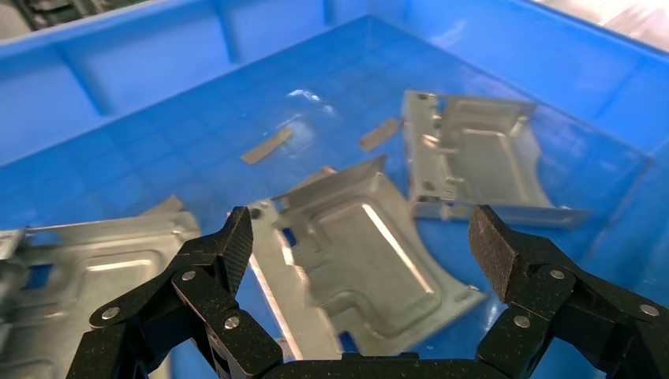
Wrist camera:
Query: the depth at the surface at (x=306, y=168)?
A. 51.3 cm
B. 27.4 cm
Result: B
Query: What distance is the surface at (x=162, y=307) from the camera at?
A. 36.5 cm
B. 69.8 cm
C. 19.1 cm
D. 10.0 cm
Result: D
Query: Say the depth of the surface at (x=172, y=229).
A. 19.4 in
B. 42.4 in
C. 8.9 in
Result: C
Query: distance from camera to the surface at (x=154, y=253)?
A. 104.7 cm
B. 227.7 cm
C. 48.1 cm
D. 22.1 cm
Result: D
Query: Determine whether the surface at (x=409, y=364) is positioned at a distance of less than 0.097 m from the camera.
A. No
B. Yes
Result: B
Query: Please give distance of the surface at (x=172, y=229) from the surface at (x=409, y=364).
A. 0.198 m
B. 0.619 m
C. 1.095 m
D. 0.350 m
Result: A
